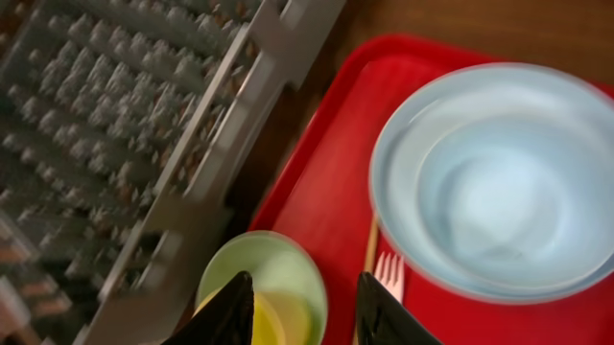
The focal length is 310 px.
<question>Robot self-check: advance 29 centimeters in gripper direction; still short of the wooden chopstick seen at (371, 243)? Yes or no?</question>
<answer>No</answer>
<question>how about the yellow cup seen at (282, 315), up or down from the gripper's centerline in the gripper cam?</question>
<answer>Down</answer>
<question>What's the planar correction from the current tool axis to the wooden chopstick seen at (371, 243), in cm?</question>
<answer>Right 5.8 centimeters / down 9.8 centimeters</answer>
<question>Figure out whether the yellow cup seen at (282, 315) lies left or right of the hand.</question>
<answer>Left</answer>
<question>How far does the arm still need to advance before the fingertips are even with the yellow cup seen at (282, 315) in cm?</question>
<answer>9.5 centimeters</answer>
